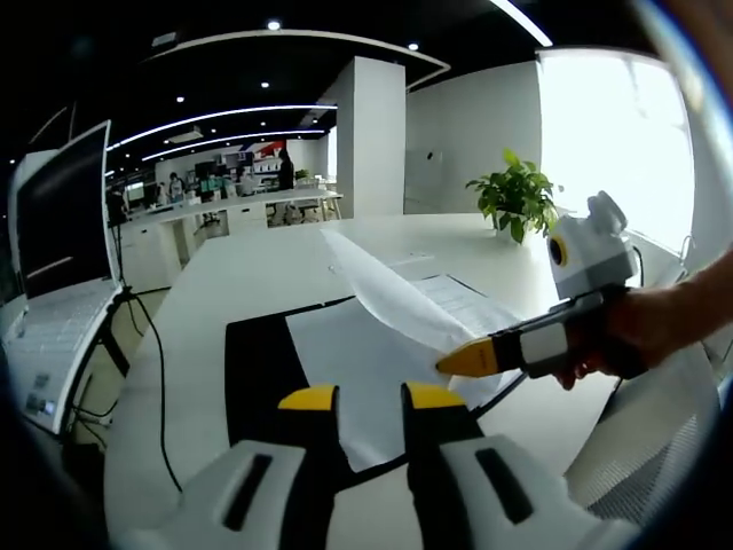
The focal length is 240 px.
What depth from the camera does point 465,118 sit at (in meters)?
2.598

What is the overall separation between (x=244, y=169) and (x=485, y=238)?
195.32 inches

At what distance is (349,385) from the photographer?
0.886 feet

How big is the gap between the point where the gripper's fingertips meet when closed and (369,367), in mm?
193

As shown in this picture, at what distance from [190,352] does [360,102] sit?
10.007 ft

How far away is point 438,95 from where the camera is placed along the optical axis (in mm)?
2915

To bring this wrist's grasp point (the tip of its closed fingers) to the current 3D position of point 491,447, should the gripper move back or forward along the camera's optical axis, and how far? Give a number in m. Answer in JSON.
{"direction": "back", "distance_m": 0.064}

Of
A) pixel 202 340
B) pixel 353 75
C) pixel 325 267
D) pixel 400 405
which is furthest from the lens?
pixel 353 75

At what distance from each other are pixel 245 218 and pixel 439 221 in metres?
1.832

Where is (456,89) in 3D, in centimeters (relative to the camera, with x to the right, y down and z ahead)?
(126.1, -267.7, 257.1)

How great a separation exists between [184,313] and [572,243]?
603mm

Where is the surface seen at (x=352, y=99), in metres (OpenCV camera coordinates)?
(-0.211, -2.153, 2.390)

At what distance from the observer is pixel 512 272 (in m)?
0.595

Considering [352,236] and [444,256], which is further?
[352,236]

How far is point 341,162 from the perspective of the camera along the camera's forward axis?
116.72 inches

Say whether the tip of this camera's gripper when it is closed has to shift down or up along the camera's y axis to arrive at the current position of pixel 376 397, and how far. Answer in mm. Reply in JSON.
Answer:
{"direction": "down", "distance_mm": 82}

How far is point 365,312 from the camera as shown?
0.414 metres

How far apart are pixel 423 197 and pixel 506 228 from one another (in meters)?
2.973

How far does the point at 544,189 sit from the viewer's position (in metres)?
0.723

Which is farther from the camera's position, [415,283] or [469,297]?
[415,283]

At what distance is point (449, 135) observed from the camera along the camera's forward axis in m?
2.918

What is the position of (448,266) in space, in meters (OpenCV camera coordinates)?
(0.213, -0.022, 0.627)

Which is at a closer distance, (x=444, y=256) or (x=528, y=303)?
(x=528, y=303)

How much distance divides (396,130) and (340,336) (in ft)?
10.218

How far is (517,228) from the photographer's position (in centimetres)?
75.5

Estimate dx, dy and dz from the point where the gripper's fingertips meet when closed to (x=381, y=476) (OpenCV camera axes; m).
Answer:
(0.008, 0.127, 0.049)

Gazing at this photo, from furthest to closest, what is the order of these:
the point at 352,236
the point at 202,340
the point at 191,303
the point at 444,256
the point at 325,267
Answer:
1. the point at 352,236
2. the point at 444,256
3. the point at 325,267
4. the point at 191,303
5. the point at 202,340
